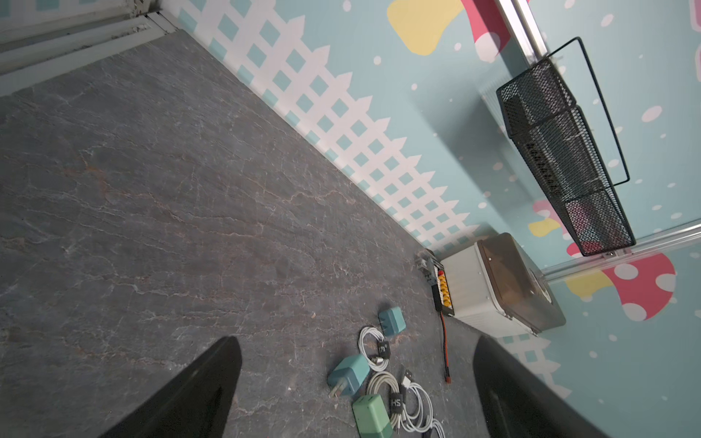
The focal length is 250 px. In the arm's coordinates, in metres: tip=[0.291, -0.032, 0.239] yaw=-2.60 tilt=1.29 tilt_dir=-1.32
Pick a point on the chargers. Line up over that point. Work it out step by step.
Chargers: at (349, 372)
Going straight down, the gripper lands at: (169, 397)
Offset right in the picture ≈ 0.183 m
Offset up in the picture ≈ 0.033 m
Picture right, in the arm's axes = (cos(yaw), sin(yaw)) = (cos(-2.60), sin(-2.60)) = (-0.857, -0.516)
Picture up, in the arm's axes = (-sin(yaw), cos(yaw)) = (0.516, -0.857)
Move = offset right · picture right + offset up · picture up = 0.183 · (-0.857, -0.516) + 0.033 · (0.516, -0.857) = (-0.140, -0.123) m
New position = tip + move = (0.291, -0.032) + (-0.140, -0.123) = (0.151, -0.155) m
Length of the move = √((-0.140)² + (-0.123)²) = 0.186 m
Lined up already (within 0.02 m)? 0.186 ≥ 0.02, so no
